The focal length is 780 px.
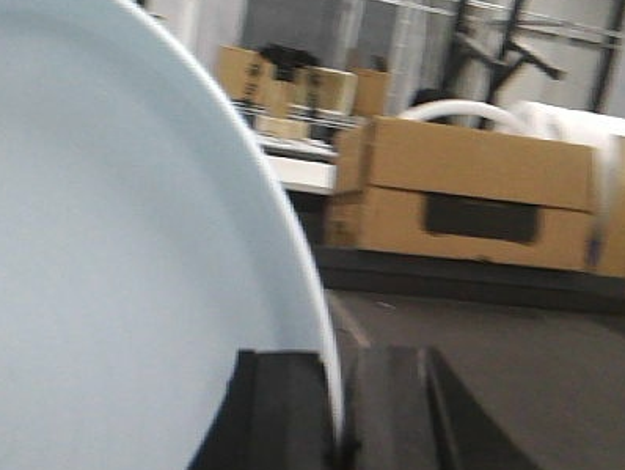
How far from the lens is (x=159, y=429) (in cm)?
15.2

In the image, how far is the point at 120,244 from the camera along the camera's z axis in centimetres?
15.5

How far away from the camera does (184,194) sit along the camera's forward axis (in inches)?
5.78

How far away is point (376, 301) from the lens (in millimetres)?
1300

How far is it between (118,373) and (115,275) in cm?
1.8

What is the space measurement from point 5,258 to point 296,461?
0.10 m

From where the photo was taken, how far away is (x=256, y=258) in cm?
13.7

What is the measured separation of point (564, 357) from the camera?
1.20 metres

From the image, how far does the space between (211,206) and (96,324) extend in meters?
0.03

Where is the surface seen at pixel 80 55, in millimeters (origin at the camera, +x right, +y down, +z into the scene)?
(-43, -33, 150)

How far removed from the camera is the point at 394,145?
137.4 centimetres

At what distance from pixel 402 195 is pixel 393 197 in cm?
2.0

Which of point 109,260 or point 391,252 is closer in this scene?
point 109,260

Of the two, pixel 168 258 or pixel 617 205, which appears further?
pixel 617 205

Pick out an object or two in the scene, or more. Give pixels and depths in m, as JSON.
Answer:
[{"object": "white plate", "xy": [33, 312], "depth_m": 0.161}]

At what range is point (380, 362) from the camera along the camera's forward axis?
10.7cm

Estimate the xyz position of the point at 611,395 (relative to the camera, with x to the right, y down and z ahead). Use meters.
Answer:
(0.385, 0.205, 1.055)

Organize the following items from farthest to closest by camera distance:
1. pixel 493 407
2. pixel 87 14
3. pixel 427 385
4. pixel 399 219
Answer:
pixel 399 219, pixel 493 407, pixel 87 14, pixel 427 385
